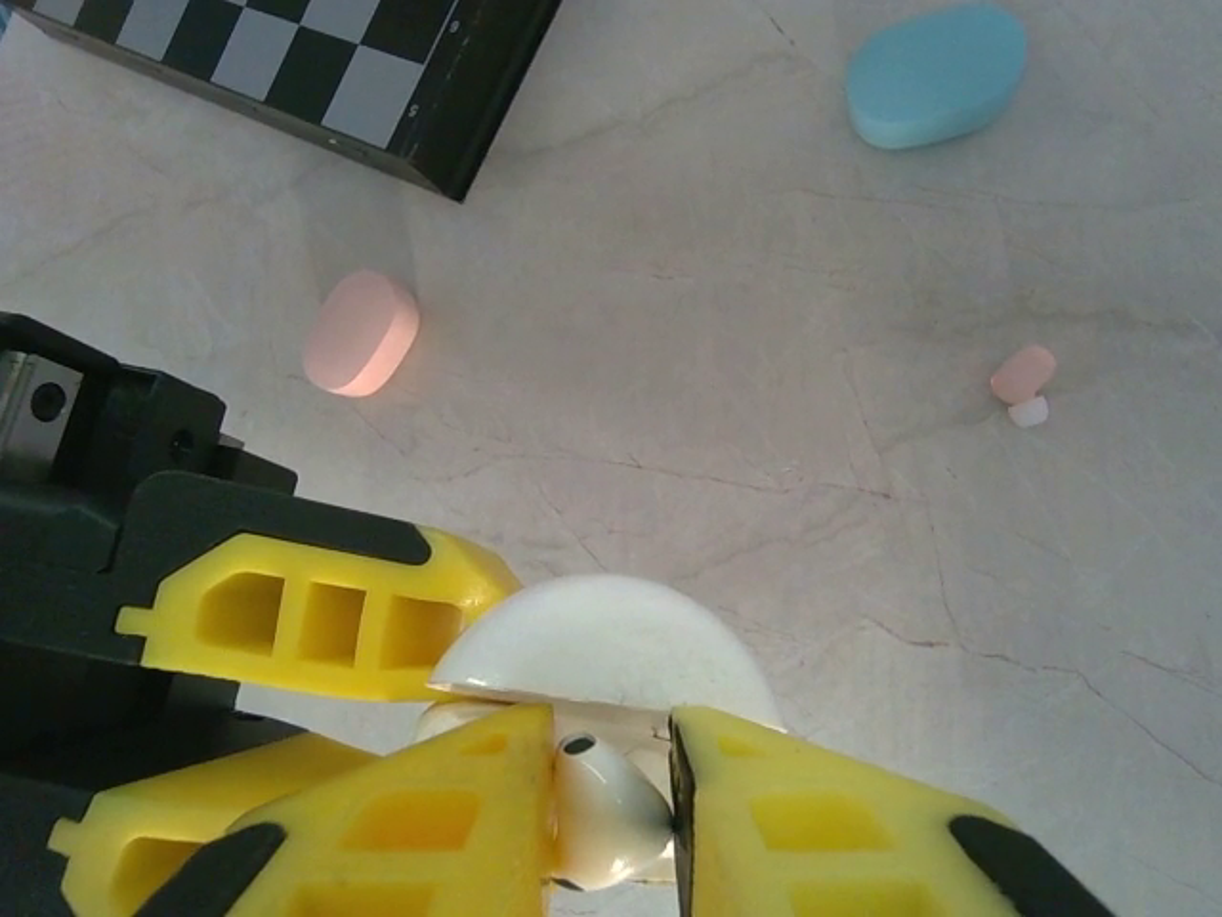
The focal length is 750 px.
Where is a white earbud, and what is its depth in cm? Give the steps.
Location: (613, 820)
Edges: (556, 811), (669, 811)
Apparent size = 669 - 556 = 113 px
True size ≈ 1.3 cm
Distance from the camera = focal length × true size / apparent size = 750 × 1.3 / 113 = 8.6 cm
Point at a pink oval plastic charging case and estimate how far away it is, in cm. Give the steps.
Location: (363, 335)
Edges: (326, 391), (394, 282)
Apparent size = √((394 - 326)² + (391 - 282)²) = 128 px
True size ≈ 5.8 cm
Distance from the camera = focal length × true size / apparent size = 750 × 5.8 / 128 = 34.0 cm
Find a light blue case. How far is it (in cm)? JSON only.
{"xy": [936, 77], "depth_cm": 26.4}
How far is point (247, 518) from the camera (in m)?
0.100
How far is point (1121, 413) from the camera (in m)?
0.252
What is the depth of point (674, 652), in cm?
9.4
